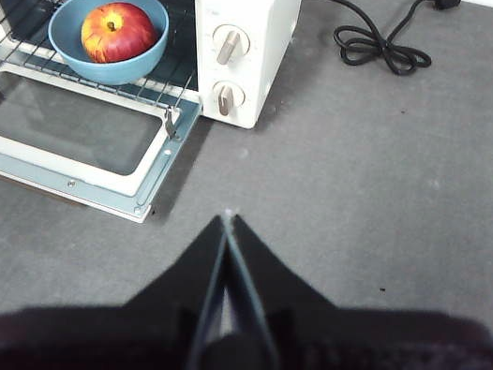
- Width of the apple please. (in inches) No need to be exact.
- 3 in
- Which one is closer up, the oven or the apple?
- the apple
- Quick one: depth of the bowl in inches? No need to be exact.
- 18 in
